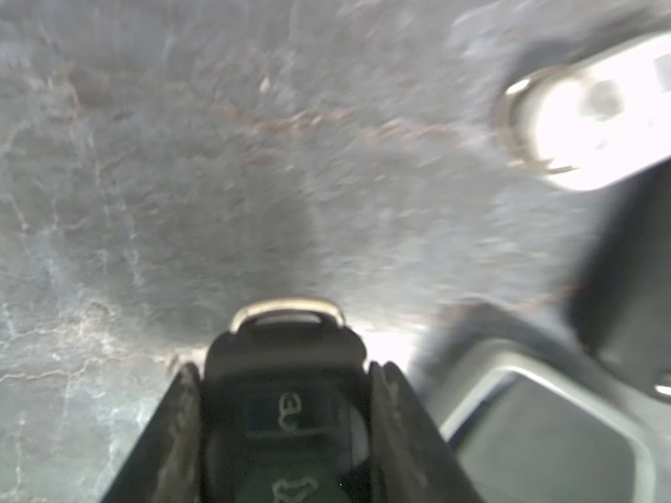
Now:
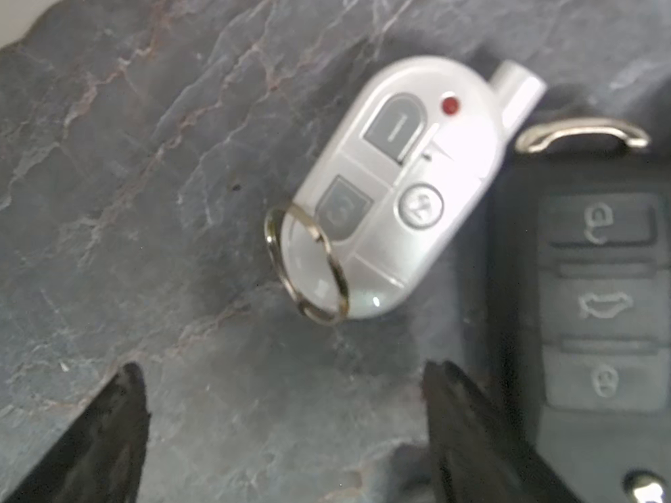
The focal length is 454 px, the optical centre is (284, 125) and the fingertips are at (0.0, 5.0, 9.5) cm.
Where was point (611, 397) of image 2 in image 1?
out of view
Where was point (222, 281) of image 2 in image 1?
[449, 102]
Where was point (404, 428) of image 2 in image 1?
[500, 292]
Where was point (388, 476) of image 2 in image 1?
[466, 322]
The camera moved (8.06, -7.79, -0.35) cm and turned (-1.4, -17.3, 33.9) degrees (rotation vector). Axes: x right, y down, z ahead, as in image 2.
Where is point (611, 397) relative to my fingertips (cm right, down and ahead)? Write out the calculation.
Match in image 1: out of view, so can't triangulate
Depth by eye ≈ 8.3 cm
Right of the camera ≈ 6.0 cm
Down from the camera ≈ 4.7 cm
From the fingertips = (right, down, depth) − fingertips = (6.0, 4.7, 8.3) − (0.0, 5.0, 9.5) = (6.0, -0.3, -1.2) cm
Would the fingertips close on that exact spot? no
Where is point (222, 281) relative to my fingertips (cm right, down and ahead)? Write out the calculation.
Match in image 1: (449, 102)
Lens distortion: small
Corrected for the turn = (449, 102) rotated by (1.4, 17.3, -33.9) degrees = (566, -60)
Parallax in x = 566 − 222 = 344 px
Pixels from centre = 566 − 284 = 282 px
Depth = (focal length × move right − pixels from centre × move ahead) / parallax = (454 × 8.06 − 282 × (-0.35)) / 344 = (3659.24 − (-98.7)) / 344 = 3757.94 / 344 = 10.9 cm
Right of the camera ≈ -1.5 cm
Down from the camera ≈ 3.5 cm
From the fingertips = (right, down, depth) − fingertips = (-1.5, 3.5, 10.9) − (0.0, 5.0, 9.5) = (-1.5, -1.5, 1.4) cm
Would the fingertips close on that exact spot? no
